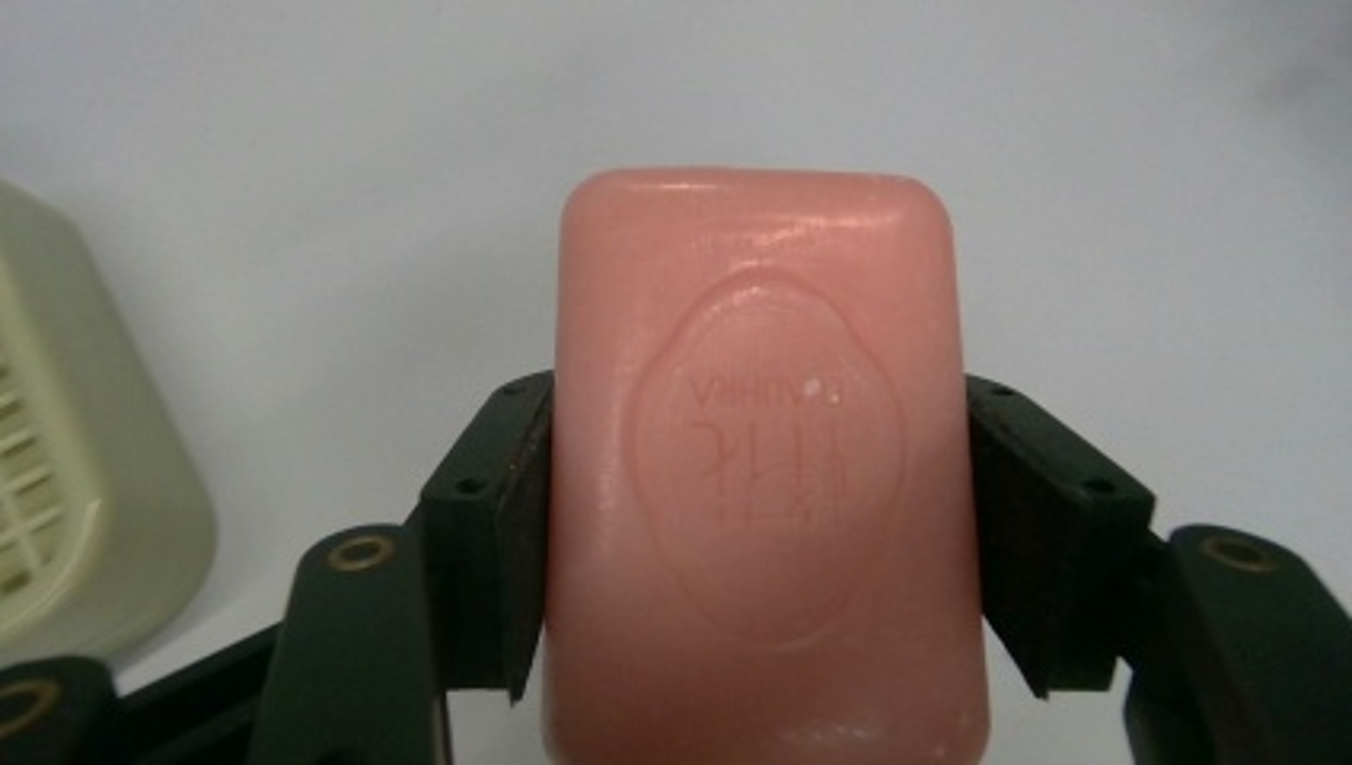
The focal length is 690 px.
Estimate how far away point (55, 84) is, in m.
0.19
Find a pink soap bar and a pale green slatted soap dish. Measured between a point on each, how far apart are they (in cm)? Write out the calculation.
Pink soap bar: at (763, 616), depth ~ 7.7 cm
Pale green slatted soap dish: at (106, 511), depth ~ 13.0 cm
Offset in the image plane ~ 11.8 cm
Depth offset = 13.0 - 7.7 = 5.3 cm
Straight-line distance = sqrt(offset in the image plane**2 + depth offset**2) = sqrt(11.8**2 + 5.3**2) = 12.9 cm
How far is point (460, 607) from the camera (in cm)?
7.0
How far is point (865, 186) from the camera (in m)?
0.09
